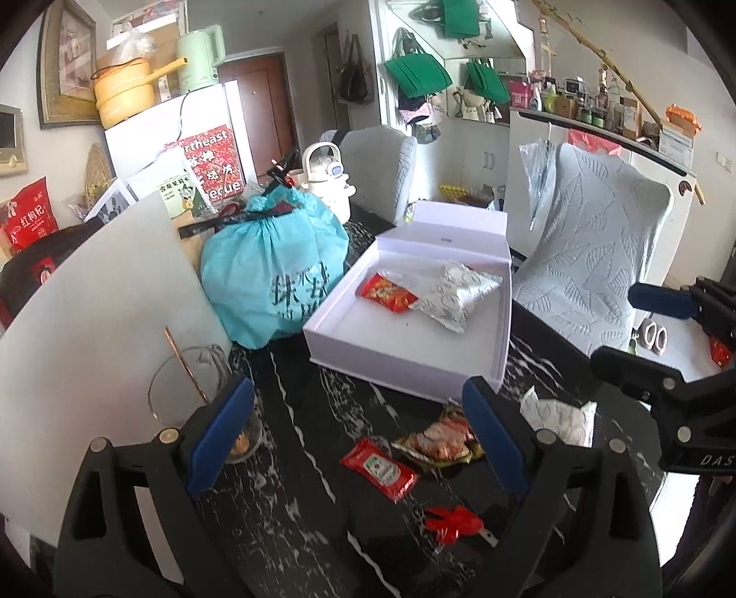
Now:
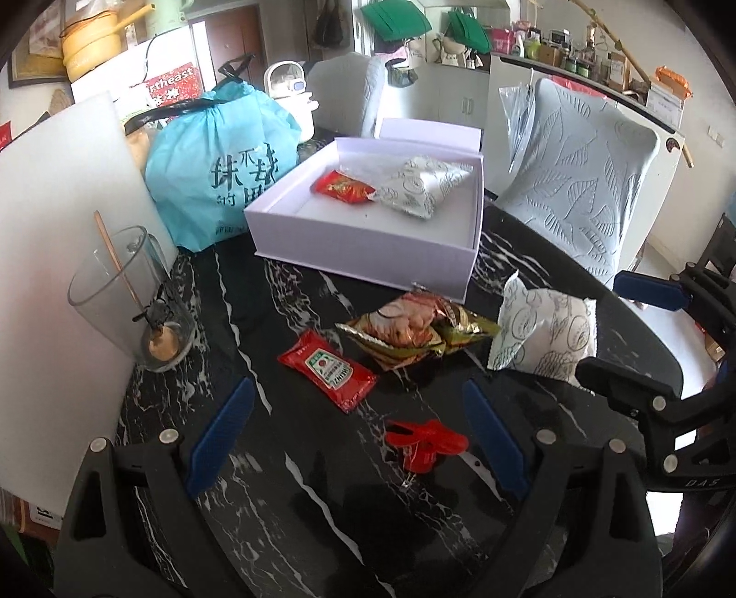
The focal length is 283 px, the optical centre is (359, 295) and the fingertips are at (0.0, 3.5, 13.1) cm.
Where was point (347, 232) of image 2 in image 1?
[394, 361]
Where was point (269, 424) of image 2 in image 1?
[333, 509]
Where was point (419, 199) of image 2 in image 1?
[455, 315]
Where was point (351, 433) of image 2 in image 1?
[397, 514]
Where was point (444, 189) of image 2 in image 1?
[476, 302]
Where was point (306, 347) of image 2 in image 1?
[363, 452]
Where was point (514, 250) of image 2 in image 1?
[534, 354]
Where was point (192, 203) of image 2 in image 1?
[251, 314]
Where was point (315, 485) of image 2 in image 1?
[370, 551]
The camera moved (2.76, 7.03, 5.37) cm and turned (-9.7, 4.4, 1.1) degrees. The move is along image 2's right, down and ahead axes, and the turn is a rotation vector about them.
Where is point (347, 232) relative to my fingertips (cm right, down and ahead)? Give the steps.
In image 1: (394, 361)
Lens distortion: small
Without the rotation = (394, 361) rotated by (9.7, -4.4, -1.1) degrees = (372, 311)
Shift in y = 311 − 232 = 79 px
Pixels from centre = 311 − 295 = 16 px
Depth = (focal length × move down − pixels from centre × move ahead) ÷ shift = (283 × 7.03 − 16 × 5.37) ÷ 79 = (1989.49 − 85.92) ÷ 79 = 1903.57 ÷ 79 = 24.1 cm
Right of the camera = (x − centre x) × depth ÷ focal length = (347 − 359) × 24.1 ÷ 283 = -1.0 cm
Down from the camera = (y − centre y) × depth ÷ focal length = (232 − 295) × 24.1 ÷ 283 = -5.4 cm
From the fingertips = (right, down, depth) − fingertips = (-1.0, -5.4, 24.1) − (0.0, 3.5, 13.1) = (-1.0, -8.9, 11.0) cm
If I closed now, would that point be between the fingertips? no
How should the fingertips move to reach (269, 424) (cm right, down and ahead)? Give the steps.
In image 1: (333, 509)
Lens distortion: too large to triangulate
Depth ≈ 18.1 cm
Right of the camera ≈ -6.5 cm
Down from the camera ≈ 9.3 cm
From the fingertips = (right, down, depth) − fingertips = (-6.5, 9.3, 18.1) − (0.0, 3.5, 13.1) = (-6.5, 5.8, 5.0) cm
If I closed now, would that point be between the fingertips? no
